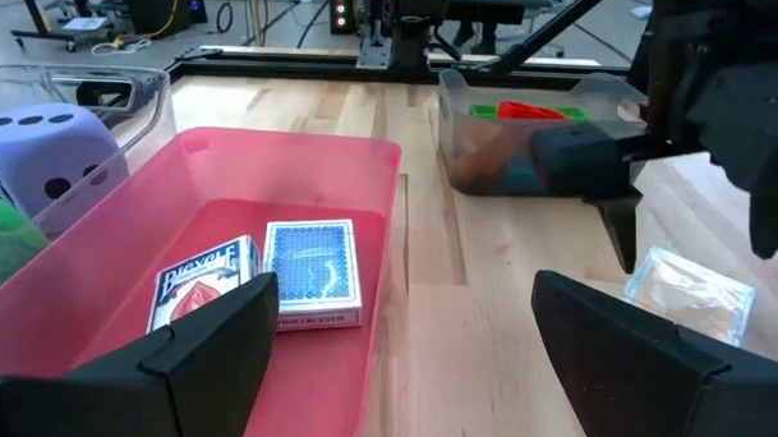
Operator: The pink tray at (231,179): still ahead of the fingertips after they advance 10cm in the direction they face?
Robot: Yep
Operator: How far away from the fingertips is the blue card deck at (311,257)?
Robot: Approximately 19.0cm.
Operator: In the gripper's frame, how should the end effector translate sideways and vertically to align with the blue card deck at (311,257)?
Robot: Shift 5.4cm to the left and 7.1cm down.
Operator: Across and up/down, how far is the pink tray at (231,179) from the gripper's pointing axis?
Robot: Shift 13.7cm to the left and 4.0cm down.
